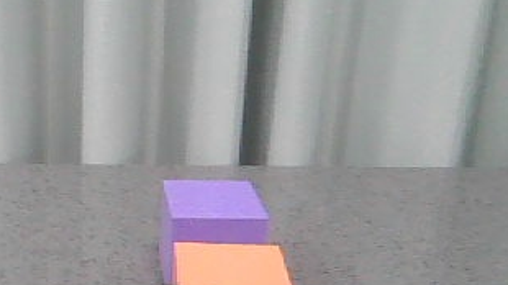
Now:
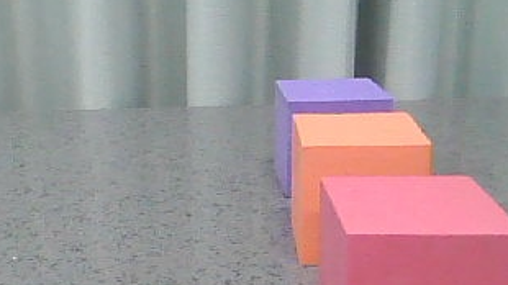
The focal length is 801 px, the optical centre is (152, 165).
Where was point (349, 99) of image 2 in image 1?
[228, 216]
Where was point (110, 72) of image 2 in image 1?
[6, 127]
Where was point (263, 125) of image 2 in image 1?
[153, 194]
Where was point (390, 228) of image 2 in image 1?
out of view
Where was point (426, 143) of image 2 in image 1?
out of view
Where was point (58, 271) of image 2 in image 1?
out of view
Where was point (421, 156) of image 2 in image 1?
out of view
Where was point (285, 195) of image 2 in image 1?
out of view
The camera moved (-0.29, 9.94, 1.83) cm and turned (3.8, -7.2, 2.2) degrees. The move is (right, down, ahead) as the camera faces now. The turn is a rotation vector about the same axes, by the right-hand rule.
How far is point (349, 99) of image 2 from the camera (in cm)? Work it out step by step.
Match in image 1: (228, 216)
Lens distortion: small
Without the rotation = (228, 216) rotated by (-3.8, 7.2, -2.2) degrees = (335, 266)
Parallax in y = 266 - 99 = 167 px
Pixels from centre = 266 - 165 = 101 px
Depth = (focal length × move down - pixels from centre × move ahead) / parallax = (801 × 9.94 - 101 × 1.83) / 167 = (7961.94 - 184.83) / 167 = 7777.11 / 167 = 46.6 cm
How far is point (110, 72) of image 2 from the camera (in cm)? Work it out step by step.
Match in image 1: (6, 127)
Lens distortion: small
Without the rotation = (6, 127) rotated by (-3.8, 7.2, -2.2) degrees = (108, 184)
Parallax in y = 184 - 72 = 112 px
Pixels from centre = 184 - 165 = 19 px
Depth = (focal length × move down - pixels from centre × move ahead) / parallax = (801 × 9.94 - 19 × 1.83) / 112 = (7961.94 - 34.77) / 112 = 7927.17 / 112 = 70.8 cm
